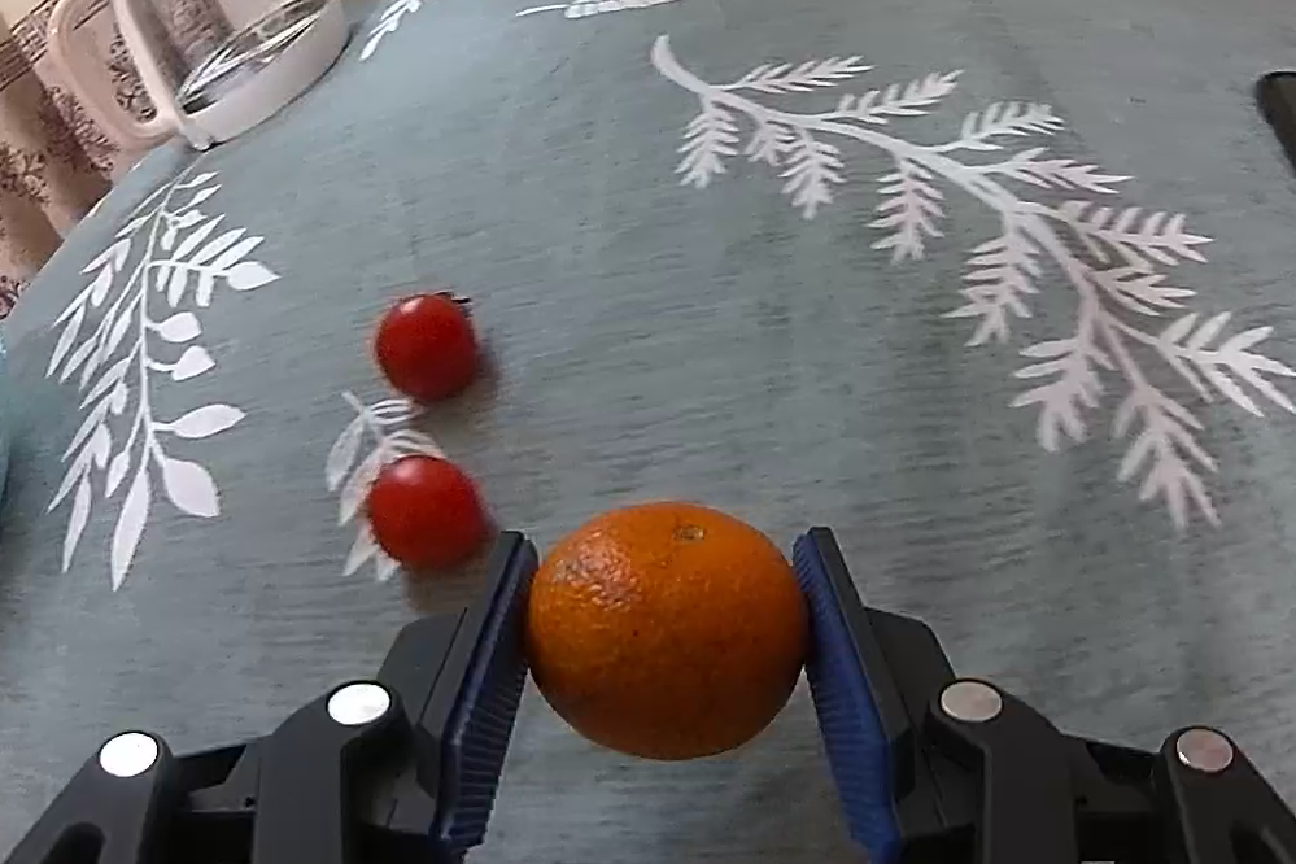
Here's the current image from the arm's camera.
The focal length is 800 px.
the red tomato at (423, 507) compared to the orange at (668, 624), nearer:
orange
